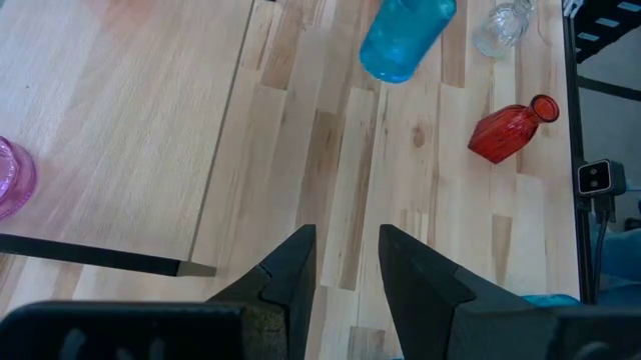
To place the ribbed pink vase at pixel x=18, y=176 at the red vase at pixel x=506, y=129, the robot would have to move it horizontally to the right in the image.
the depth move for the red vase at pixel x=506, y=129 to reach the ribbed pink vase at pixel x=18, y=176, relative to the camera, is closer
